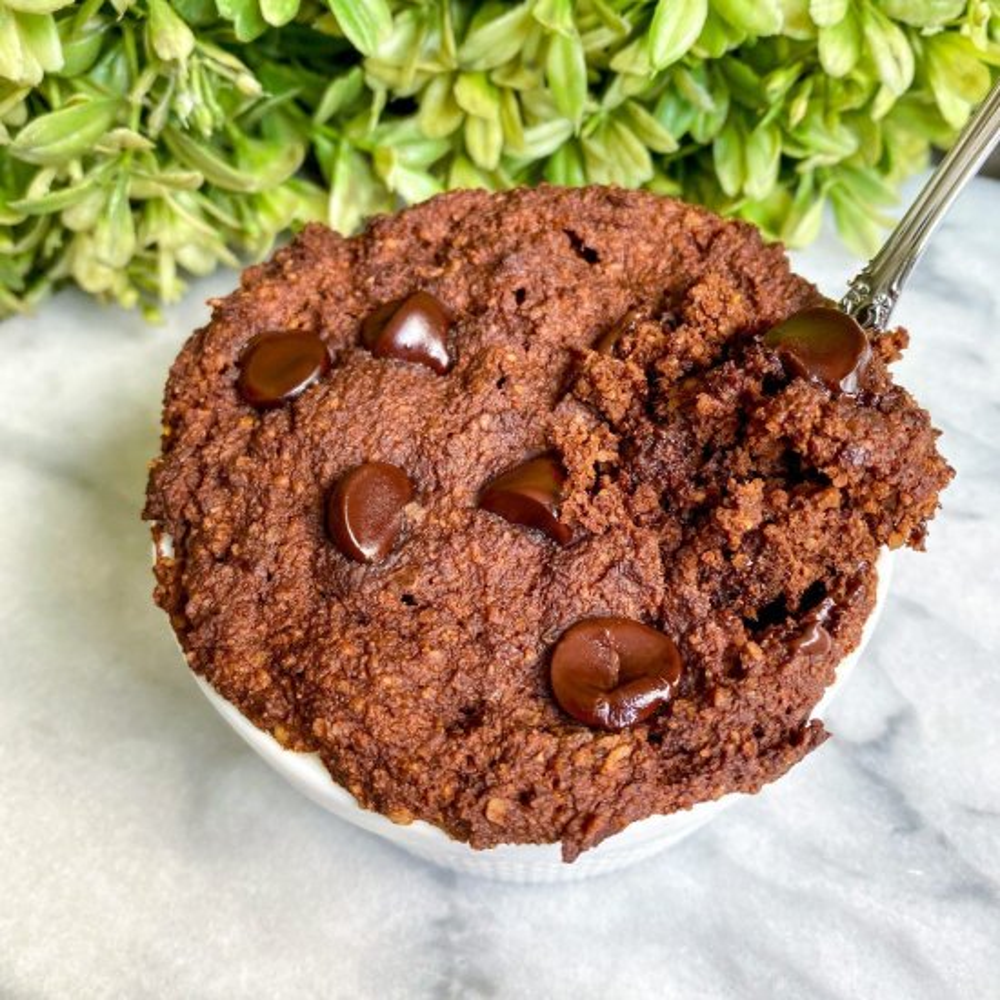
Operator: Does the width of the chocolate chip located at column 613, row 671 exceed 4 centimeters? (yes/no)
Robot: No.
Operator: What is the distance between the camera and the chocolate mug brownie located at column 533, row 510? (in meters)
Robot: Approximately 0.223 meters.
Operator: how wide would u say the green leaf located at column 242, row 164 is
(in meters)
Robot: Approximately 0.008 meters.
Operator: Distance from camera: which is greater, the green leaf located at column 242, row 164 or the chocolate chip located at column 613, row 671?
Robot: The green leaf.
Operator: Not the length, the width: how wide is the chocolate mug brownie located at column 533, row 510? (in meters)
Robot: Approximately 0.091 meters.
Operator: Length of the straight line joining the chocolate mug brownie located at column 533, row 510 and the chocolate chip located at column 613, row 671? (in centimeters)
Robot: Approximately 2.1 centimeters.
